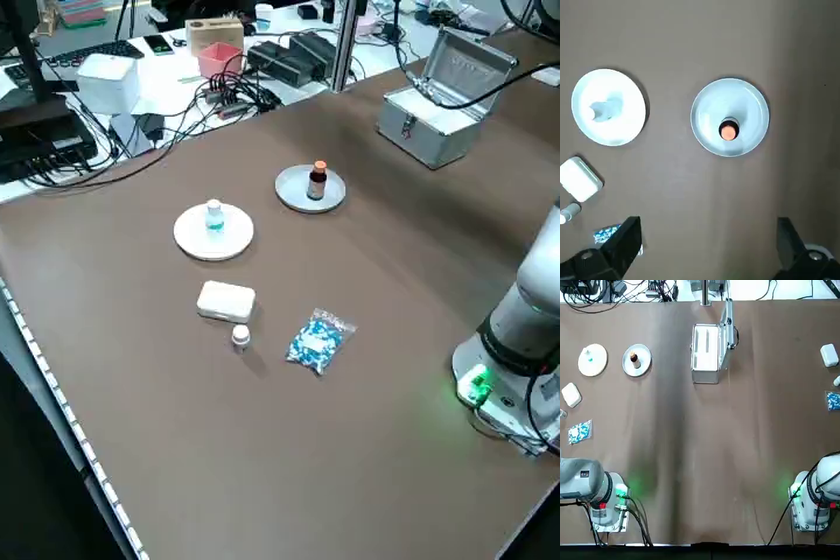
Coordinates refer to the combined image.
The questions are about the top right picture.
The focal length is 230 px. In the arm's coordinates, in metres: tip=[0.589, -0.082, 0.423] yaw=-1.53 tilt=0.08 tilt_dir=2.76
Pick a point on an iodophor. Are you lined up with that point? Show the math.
Iodophor: pixel (729, 129)
Going straight down, the gripper lands at: (726, 139)
Gap right in the image ≈ 0.007 m
Gap up in the image ≈ 0.021 m
Image right, in the arm's axes = (cos(yaw), sin(yaw)) = (cos(-1.53), sin(-1.53)) = (0.041, -0.999)
Image up, in the arm's axes = (-sin(yaw), cos(yaw)) = (0.999, 0.041)
Move = gap right · image right + gap up · image up = 0.007 · (0.041, -0.999) + 0.021 · (0.999, 0.041) = (0.021, -0.006) m
Goal = tip + move = (0.589, -0.082) + (0.021, -0.006) = (0.610, -0.088) m
Length of the move = √(0.021² + (-0.006)²) = 0.022 m
Lined up (within 0.02 m)? 0.022 ≥ 0.02, so no
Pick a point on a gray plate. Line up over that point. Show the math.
Gray plate: pixel (752, 98)
Going straight down, the gripper lands at: (726, 139)
Gap right in the image ≈ 0.058 m
Gap up in the image ≈ 0.082 m
Image right, in the arm's axes = (cos(yaw), sin(yaw)) = (cos(-1.53), sin(-1.53)) = (0.041, -0.999)
Image up, in the arm's axes = (-sin(yaw), cos(yaw)) = (0.999, 0.041)
Move = gap right · image right + gap up · image up = 0.058 · (0.041, -0.999) + 0.082 · (0.999, 0.041) = (0.084, -0.055) m
Goal = tip + move = (0.589, -0.082) + (0.084, -0.055) = (0.673, -0.137) m
Length of the move = √(0.084² + (-0.055)²) = 0.100 m
Already lined up (within 0.02 m)? 0.100 ≥ 0.02, so no
